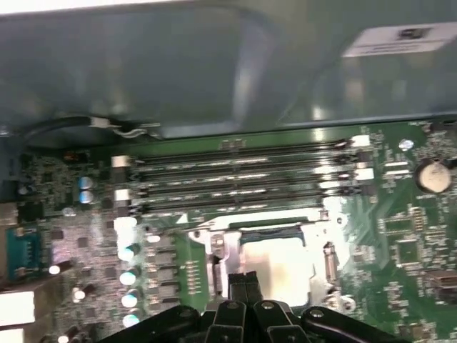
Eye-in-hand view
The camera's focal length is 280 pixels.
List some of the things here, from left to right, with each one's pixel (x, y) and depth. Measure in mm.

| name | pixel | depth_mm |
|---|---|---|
| black cable | [31, 131] | 125 |
| silver cylindrical capacitor | [55, 269] | 170 |
| silver cylindrical capacitor | [79, 294] | 170 |
| silver cylindrical capacitor | [85, 183] | 177 |
| silver cylindrical capacitor | [86, 196] | 176 |
| silver cylindrical capacitor | [126, 254] | 175 |
| silver cylindrical capacitor | [128, 278] | 174 |
| silver cylindrical capacitor | [131, 299] | 173 |
| silver cylindrical capacitor | [134, 316] | 180 |
| black RAM slot | [218, 171] | 186 |
| black RAM slot | [246, 184] | 186 |
| black RAM slot | [274, 187] | 186 |
| black RAM slot | [290, 196] | 186 |
| black RAM slot | [318, 199] | 186 |
| silver cylindrical capacitor | [330, 260] | 181 |
| black RAM slot | [335, 145] | 187 |
| green motherboard | [372, 208] | 189 |

